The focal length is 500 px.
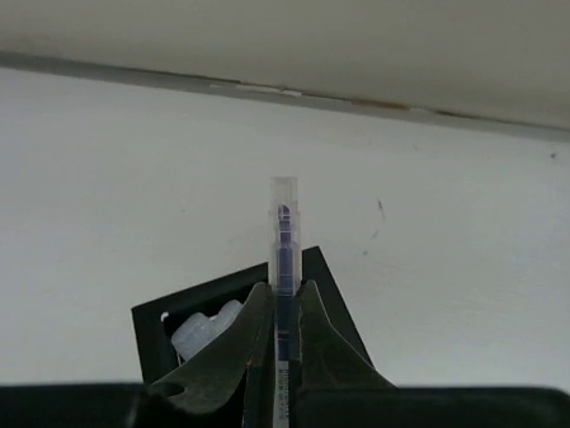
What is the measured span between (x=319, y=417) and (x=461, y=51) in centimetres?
50.9

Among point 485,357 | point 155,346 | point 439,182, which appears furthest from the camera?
point 439,182

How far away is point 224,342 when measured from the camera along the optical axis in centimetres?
9.7

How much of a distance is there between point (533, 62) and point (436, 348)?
291 mm

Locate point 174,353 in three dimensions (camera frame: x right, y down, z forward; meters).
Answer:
(-0.055, 0.070, 0.250)

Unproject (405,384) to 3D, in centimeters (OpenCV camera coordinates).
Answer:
(8.5, 12.0, 34.8)

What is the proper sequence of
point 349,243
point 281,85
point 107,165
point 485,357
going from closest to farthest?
point 485,357
point 349,243
point 107,165
point 281,85

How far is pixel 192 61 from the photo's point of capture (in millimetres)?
594

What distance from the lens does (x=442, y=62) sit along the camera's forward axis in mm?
497

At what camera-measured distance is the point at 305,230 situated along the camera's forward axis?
0.44 m

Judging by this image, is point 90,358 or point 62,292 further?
point 62,292

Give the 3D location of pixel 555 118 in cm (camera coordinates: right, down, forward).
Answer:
(27.7, -9.8, 50.2)

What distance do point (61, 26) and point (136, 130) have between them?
0.595 feet

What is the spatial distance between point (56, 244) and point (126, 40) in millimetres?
268

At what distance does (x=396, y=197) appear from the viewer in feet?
1.49

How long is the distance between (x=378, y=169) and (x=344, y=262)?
0.358 ft

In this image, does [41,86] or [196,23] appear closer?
[196,23]

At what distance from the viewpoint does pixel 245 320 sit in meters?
0.11

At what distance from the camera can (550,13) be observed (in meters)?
0.43

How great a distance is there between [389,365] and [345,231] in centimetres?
12.4

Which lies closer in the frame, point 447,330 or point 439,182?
point 447,330

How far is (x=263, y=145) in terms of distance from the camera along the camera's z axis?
1.689 feet

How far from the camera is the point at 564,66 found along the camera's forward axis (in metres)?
0.46
